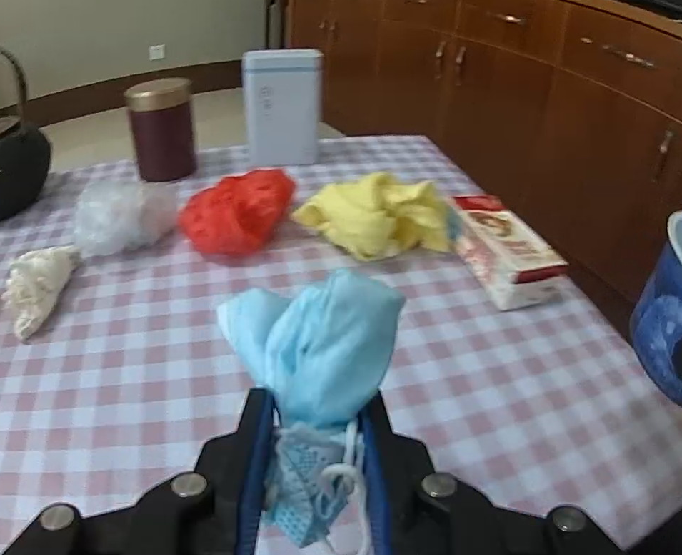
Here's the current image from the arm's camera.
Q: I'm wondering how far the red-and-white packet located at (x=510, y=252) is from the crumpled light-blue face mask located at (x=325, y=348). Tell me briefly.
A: Straight line: 23.4 cm.
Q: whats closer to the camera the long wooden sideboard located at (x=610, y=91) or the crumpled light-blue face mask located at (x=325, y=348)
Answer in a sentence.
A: The nearer one is the crumpled light-blue face mask.
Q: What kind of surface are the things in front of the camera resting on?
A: They are on a surface covered with a checked cloth in pinkish-purple and white.
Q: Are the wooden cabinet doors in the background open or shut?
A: They look shut.
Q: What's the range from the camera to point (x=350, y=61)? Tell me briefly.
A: Roughly 164.9 cm.
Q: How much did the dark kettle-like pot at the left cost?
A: Can't tell from the photo.
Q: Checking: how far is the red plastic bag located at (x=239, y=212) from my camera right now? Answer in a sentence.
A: I'd estimate 31.3 cm.
